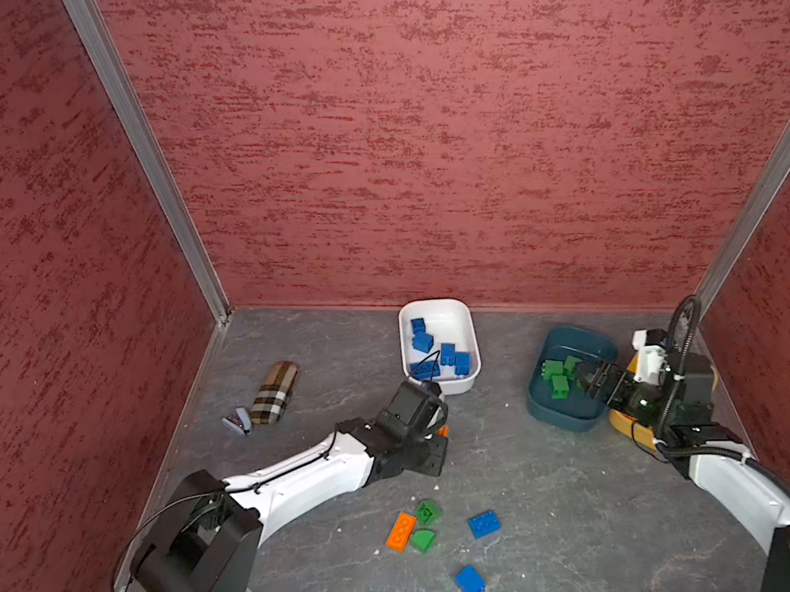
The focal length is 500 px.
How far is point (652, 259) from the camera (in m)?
1.149
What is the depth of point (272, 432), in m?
1.019
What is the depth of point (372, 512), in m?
0.914
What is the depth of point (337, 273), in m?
1.184
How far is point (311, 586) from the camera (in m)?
0.835
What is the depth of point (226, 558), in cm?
43.4
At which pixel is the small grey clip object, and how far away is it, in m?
(239, 423), 1.009 m
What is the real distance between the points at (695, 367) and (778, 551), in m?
0.280
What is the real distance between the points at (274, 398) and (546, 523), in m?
0.593
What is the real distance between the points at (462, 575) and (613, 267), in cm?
76.2
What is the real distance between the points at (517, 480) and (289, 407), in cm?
49.9
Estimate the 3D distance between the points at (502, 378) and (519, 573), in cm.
41.4
